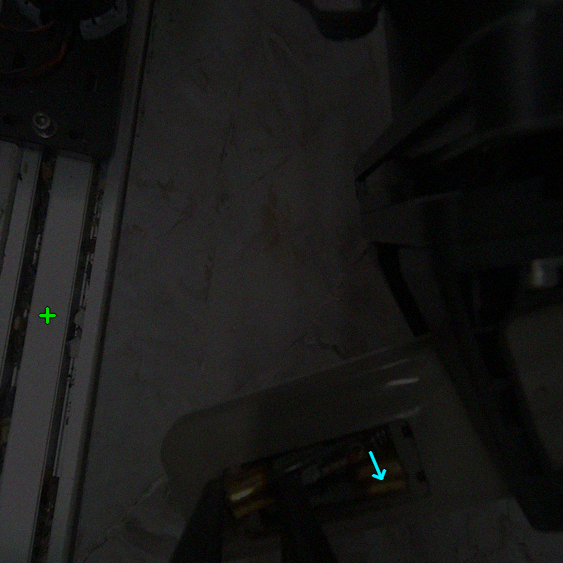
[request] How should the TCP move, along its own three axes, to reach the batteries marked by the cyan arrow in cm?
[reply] 3.8 cm right, 0.1 cm up and 0.4 cm forward, relative to the hand.
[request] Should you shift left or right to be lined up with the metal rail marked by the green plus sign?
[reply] Hmm, left.
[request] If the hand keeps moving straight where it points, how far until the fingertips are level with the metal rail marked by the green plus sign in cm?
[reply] Still 12.0 cm.
